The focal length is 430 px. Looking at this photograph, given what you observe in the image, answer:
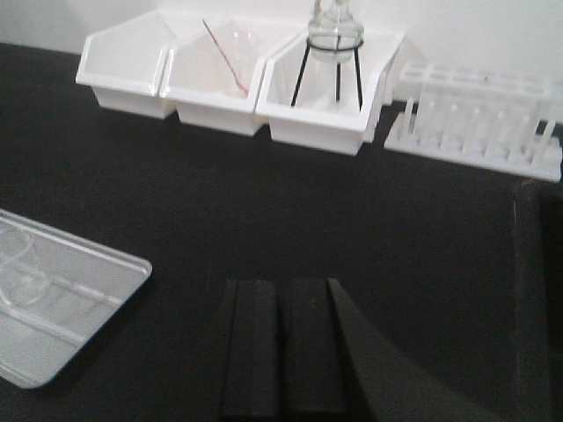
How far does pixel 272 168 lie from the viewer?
0.59 m

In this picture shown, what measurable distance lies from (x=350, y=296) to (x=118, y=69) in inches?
22.80

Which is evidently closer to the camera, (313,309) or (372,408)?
(372,408)

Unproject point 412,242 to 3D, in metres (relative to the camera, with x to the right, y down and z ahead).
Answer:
(0.141, 0.049, 0.476)

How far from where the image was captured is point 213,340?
91mm

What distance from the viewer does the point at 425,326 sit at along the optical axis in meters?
0.39

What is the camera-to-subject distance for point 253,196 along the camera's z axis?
0.54 m

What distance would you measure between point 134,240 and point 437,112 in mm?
429

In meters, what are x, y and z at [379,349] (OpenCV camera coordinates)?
(0.019, 0.029, 0.085)

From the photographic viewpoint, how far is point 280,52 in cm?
63.4

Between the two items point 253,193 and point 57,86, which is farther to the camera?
point 57,86

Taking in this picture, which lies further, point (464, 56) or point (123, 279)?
point (464, 56)

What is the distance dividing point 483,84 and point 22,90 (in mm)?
787

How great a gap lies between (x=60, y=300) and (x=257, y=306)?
37.6cm

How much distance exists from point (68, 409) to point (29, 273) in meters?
0.16

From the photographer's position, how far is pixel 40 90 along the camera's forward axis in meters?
0.82

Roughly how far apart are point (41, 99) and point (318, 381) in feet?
2.78

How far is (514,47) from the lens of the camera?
2.153 feet

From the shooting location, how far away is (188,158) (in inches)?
23.98

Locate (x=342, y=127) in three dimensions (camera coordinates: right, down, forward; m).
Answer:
(0.079, -0.092, 0.570)

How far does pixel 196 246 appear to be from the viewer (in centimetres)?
47.2

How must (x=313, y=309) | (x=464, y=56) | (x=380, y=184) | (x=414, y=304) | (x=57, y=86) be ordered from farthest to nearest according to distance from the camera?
(x=57, y=86), (x=464, y=56), (x=380, y=184), (x=414, y=304), (x=313, y=309)

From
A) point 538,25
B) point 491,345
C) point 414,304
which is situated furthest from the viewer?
point 538,25
